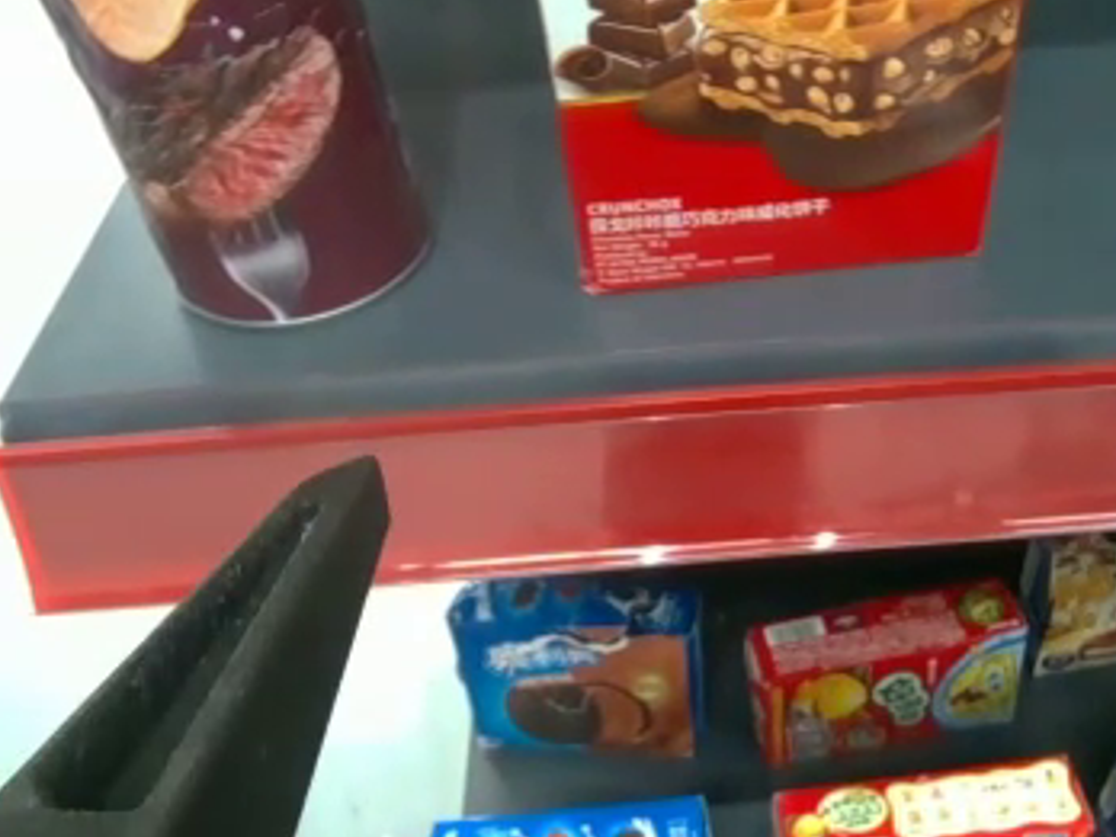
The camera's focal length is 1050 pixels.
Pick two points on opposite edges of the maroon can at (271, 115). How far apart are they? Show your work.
Real span ~ 5.9 cm
Opposite edges: (122, 163), (379, 82)
Apparent span = sqrt((379 - 122)**2 + (163 - 82)**2) = 269 px
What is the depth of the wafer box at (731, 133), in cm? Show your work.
Real span ~ 9.5 cm
Opposite edges: (562, 133), (998, 133)
Apparent span = 998 - 562 = 436 px
Distance = focal length * real span / apparent span = 1050 * 9.5 / 436 = 22.9 cm
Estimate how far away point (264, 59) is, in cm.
20.9
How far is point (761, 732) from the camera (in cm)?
60.0
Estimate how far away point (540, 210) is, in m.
0.279
